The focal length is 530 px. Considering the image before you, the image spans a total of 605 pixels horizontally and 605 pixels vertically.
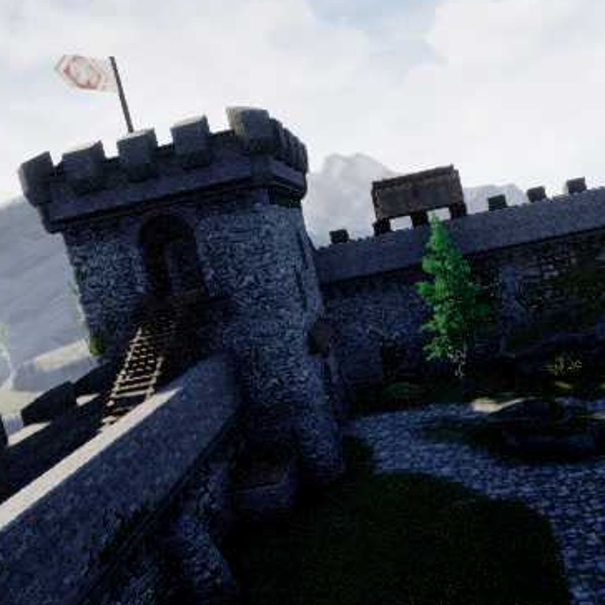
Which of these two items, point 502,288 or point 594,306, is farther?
point 502,288

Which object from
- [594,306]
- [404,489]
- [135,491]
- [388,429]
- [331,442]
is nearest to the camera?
[135,491]

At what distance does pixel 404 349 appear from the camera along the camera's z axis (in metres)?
38.4

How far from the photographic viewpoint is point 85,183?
24.7m

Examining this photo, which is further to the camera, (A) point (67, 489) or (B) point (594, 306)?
(B) point (594, 306)

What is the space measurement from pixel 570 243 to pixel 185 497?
29.8m

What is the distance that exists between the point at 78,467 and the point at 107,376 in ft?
32.6

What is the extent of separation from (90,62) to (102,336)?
12380mm

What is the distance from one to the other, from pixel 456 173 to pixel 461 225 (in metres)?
3.71

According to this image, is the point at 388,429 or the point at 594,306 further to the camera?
the point at 594,306

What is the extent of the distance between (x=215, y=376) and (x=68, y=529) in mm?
10441

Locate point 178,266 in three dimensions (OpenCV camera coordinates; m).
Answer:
(-7.45, -2.23, 33.64)

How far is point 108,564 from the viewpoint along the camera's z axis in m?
13.7

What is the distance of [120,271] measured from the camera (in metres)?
26.0

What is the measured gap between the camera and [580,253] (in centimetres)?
3532

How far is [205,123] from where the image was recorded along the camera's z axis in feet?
78.8

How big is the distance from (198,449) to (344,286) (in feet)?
67.4

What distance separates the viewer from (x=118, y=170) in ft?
81.3

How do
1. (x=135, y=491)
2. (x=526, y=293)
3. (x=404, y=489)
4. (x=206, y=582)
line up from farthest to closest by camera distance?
(x=526, y=293) → (x=404, y=489) → (x=206, y=582) → (x=135, y=491)

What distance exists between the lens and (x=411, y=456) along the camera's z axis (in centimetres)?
2461

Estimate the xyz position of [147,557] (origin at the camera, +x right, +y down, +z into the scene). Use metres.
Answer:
(-4.48, 7.49, 16.29)

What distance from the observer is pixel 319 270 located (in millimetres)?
38127

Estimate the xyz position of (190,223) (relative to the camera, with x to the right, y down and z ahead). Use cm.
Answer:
(-502, -364, 2500)
